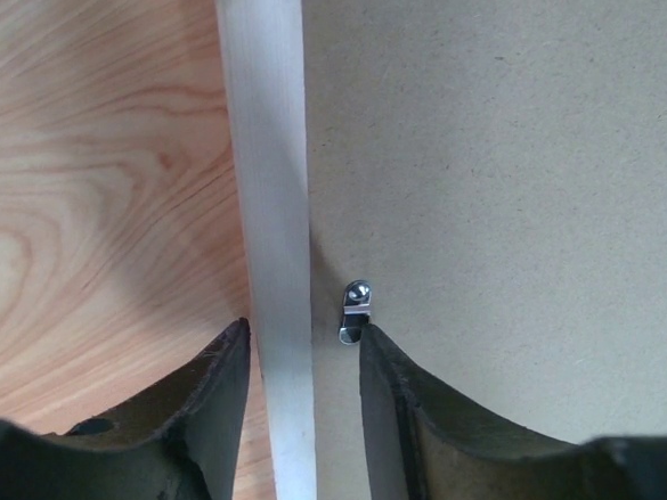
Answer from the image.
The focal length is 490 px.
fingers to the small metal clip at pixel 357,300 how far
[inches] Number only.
0.7
